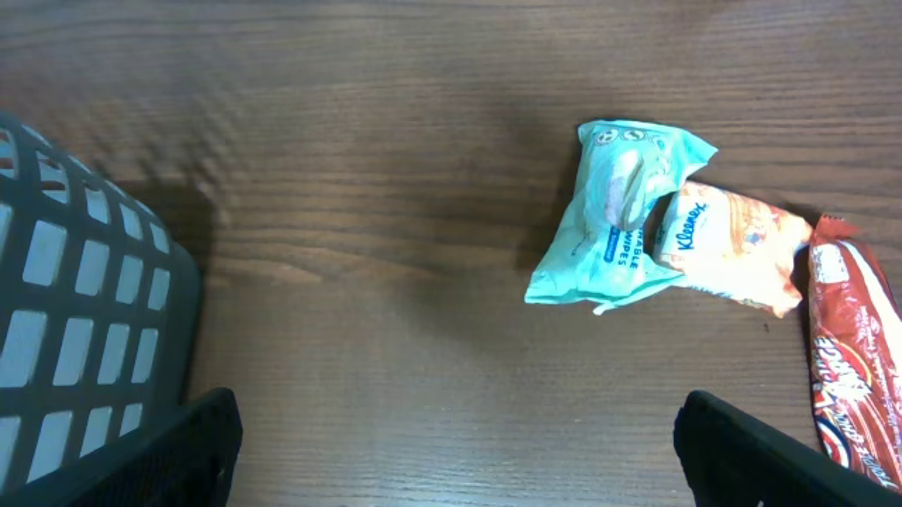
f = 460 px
> Current distance from fingertips to the teal packet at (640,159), in cm?
19.4 cm
